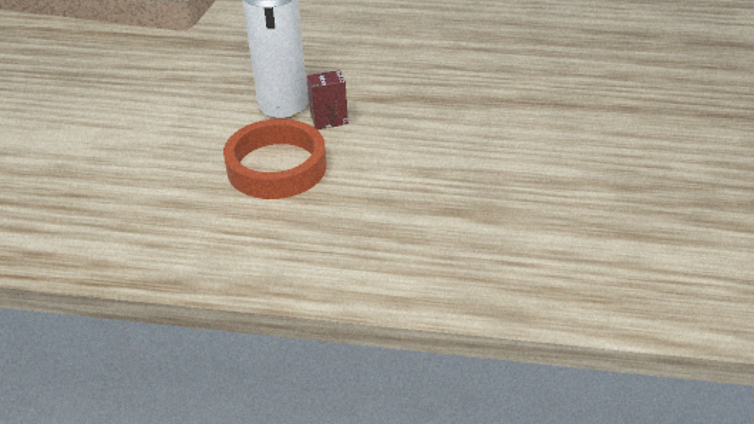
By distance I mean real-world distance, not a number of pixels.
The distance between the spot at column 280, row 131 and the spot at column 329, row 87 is 6 centimetres.
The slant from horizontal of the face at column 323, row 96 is 90 degrees.
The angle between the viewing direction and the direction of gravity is 49 degrees.
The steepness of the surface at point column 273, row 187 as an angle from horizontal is 90 degrees.
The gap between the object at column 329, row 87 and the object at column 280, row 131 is 2 centimetres.
